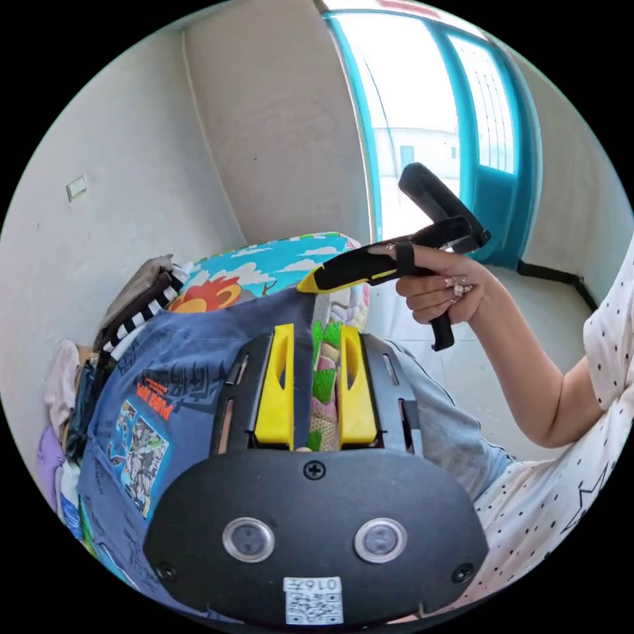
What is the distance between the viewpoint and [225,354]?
0.255 m

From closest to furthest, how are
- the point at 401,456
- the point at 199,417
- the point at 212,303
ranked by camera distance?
the point at 401,456, the point at 199,417, the point at 212,303

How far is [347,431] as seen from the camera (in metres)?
0.062

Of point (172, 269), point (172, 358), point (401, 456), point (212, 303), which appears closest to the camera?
point (401, 456)

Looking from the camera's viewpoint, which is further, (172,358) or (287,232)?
(287,232)

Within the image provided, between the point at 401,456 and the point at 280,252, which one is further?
the point at 280,252

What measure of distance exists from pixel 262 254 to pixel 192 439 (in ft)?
1.527

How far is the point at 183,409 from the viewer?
0.699 feet

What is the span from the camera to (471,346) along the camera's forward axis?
2.830ft

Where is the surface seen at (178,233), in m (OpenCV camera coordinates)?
(-0.848, -0.531, 0.848)

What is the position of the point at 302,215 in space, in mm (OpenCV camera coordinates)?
(-129, -766, 1210)

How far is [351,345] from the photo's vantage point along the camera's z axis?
0.102 meters

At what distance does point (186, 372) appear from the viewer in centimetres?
24.1

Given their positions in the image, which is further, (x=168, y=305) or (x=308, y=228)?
(x=308, y=228)

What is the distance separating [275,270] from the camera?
0.408 m

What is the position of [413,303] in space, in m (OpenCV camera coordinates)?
(0.089, -0.018, 0.164)

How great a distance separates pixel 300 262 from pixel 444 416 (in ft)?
1.304

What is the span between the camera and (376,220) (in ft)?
3.986

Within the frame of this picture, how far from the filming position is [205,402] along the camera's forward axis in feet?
0.718

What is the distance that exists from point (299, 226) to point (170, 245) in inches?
35.20

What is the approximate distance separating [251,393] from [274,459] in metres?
0.033

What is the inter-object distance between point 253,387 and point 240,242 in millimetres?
1606

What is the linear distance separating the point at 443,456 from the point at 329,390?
182 millimetres
